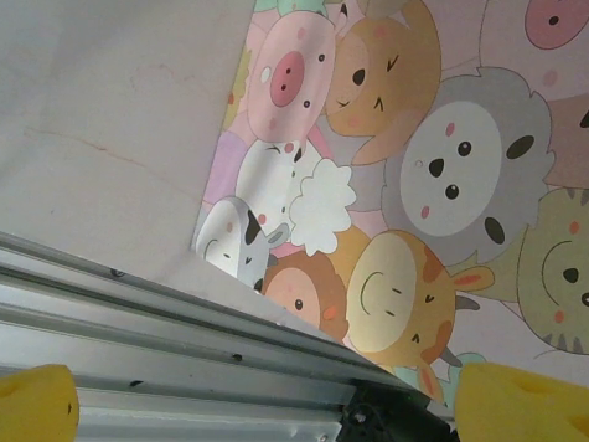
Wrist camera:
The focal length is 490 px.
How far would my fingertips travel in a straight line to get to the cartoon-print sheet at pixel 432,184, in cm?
approx. 12 cm
